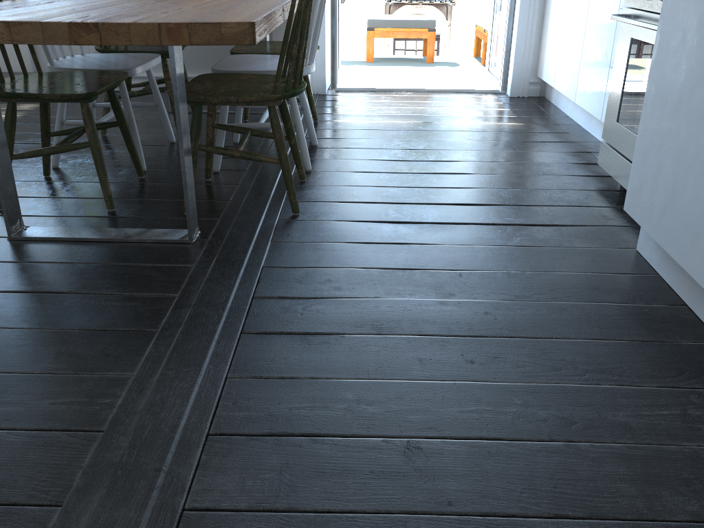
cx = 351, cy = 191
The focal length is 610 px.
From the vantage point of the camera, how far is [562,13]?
140 inches

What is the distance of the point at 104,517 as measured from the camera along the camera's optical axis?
1.02 metres

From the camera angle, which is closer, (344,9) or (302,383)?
(302,383)

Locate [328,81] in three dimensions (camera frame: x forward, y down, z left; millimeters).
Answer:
(4335, -790, 165)

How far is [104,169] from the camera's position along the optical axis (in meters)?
2.20

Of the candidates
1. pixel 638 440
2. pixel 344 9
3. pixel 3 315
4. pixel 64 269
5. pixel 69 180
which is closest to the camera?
pixel 638 440

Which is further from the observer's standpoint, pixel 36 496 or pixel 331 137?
pixel 331 137

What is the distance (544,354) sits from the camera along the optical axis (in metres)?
1.45

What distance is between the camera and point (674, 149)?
1618mm

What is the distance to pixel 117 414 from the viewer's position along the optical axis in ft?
4.09

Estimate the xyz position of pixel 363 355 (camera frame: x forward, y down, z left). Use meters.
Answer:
(1.44, 0.39, -0.03)

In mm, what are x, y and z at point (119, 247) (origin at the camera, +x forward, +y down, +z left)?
(1960, 179, 753)

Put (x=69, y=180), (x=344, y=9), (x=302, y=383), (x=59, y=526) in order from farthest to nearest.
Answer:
1. (x=344, y=9)
2. (x=69, y=180)
3. (x=302, y=383)
4. (x=59, y=526)

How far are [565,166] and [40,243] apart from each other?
2.15m

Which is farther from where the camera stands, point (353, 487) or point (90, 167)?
point (90, 167)

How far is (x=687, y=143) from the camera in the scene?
1.55m

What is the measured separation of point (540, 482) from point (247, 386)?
63 centimetres

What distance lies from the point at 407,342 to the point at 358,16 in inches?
437

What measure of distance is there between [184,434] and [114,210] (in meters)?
1.24

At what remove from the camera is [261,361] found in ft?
4.64

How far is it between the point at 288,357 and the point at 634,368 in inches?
31.8

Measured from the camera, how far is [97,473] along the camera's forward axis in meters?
1.11

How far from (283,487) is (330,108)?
285 centimetres
